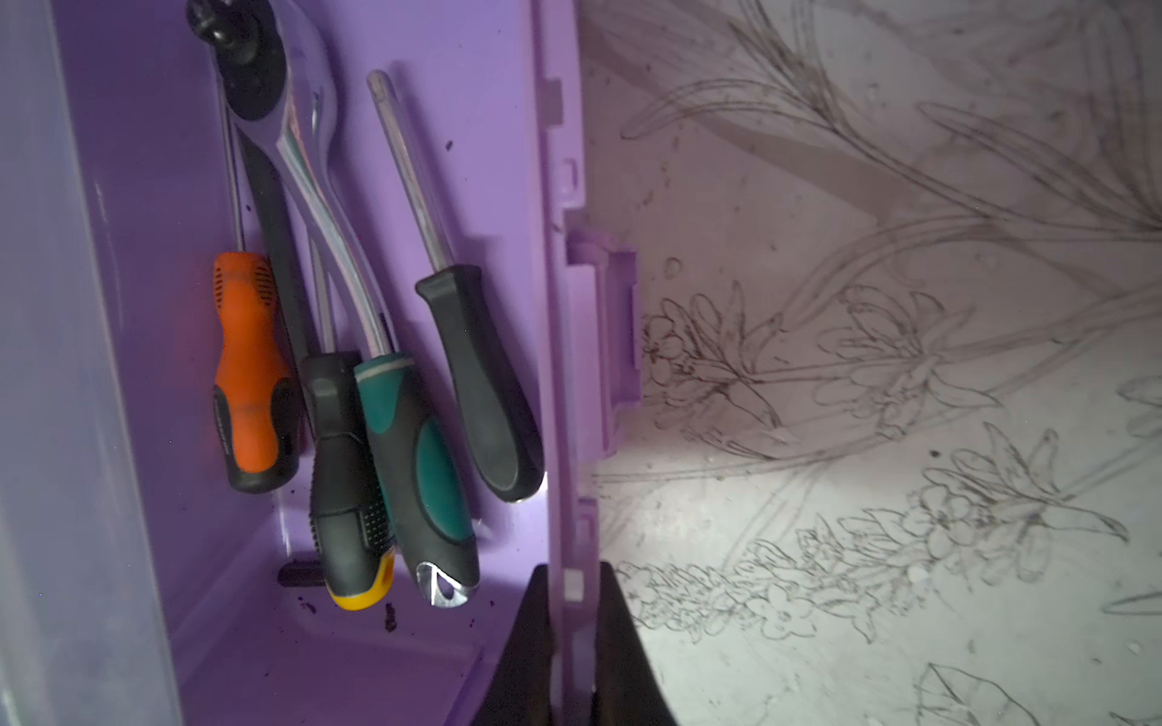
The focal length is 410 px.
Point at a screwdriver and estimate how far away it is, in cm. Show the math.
Position in the image: (502, 432)
Opposite edges: (419, 294), (481, 274)
Apparent span = sqrt((481 - 419)**2 + (294 - 274)**2) = 65 px
Physical span ~ 2.0 cm
Distance from the camera = focal length * physical span / apparent span = 410 * 2.0 / 65 = 12.6 cm
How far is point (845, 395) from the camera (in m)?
0.13
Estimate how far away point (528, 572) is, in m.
0.16
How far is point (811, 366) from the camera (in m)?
0.13
